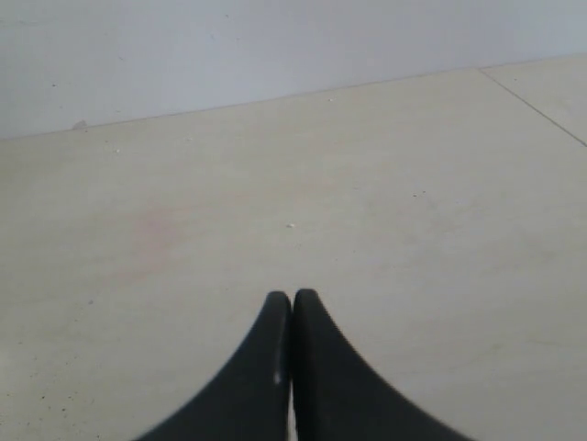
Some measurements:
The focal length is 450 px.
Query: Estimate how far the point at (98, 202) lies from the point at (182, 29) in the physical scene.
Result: 26.1cm
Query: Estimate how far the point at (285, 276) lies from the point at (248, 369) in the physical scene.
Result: 31.4cm
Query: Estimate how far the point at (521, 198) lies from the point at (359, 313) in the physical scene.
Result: 21.5cm
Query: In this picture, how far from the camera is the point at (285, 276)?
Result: 39.0cm
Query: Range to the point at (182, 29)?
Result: 61.0cm
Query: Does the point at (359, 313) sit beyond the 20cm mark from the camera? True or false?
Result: True
